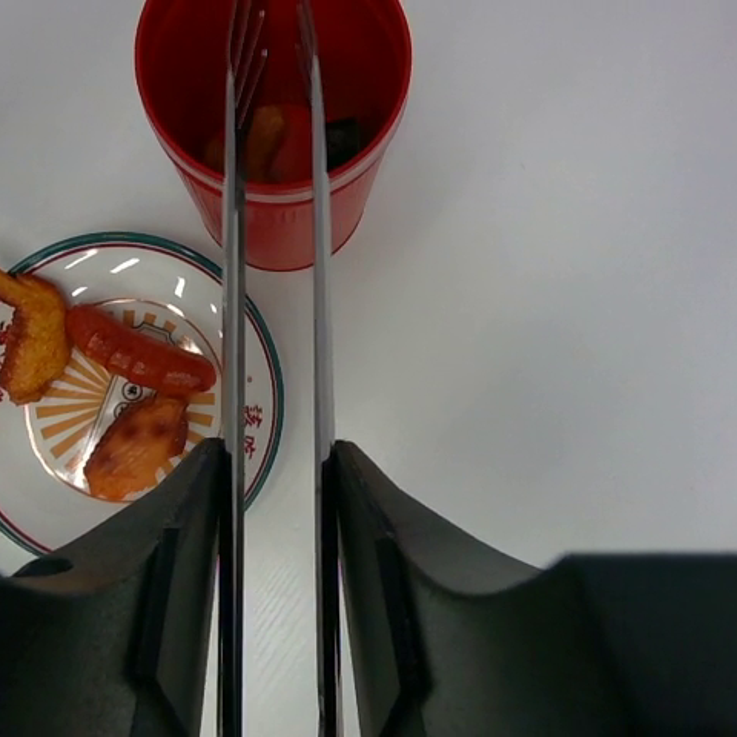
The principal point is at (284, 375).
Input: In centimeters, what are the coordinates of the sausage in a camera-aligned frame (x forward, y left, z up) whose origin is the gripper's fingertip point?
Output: (19.5, 7.9, 3.1)
